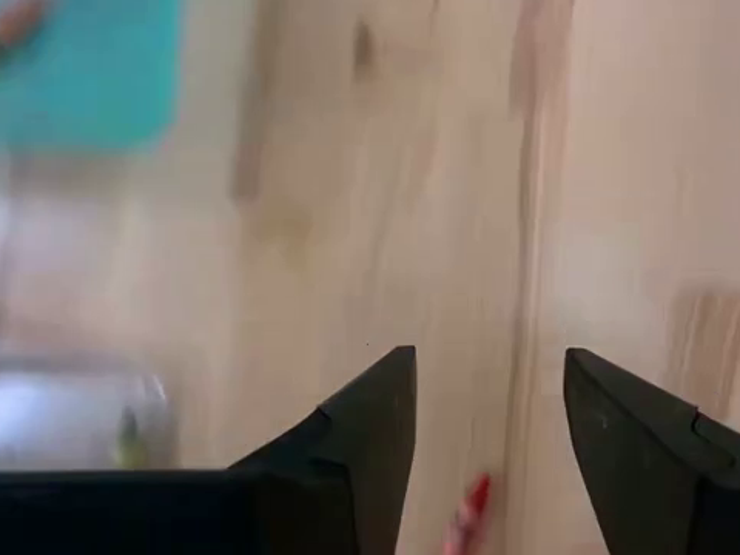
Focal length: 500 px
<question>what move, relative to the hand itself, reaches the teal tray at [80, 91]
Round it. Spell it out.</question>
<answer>sixteen centimetres left; six centimetres up; thirteen centimetres forward</answer>
